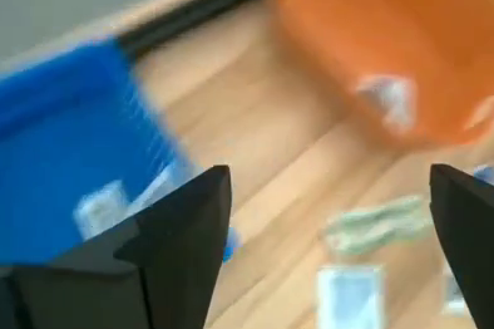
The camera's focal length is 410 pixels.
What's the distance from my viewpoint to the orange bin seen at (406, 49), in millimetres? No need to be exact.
around 387 mm
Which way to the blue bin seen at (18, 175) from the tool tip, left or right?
left
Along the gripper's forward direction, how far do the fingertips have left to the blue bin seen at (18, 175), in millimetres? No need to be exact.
around 124 mm
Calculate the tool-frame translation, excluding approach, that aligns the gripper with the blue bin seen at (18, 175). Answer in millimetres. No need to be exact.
183 mm left / 64 mm down
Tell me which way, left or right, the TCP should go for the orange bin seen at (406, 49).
right
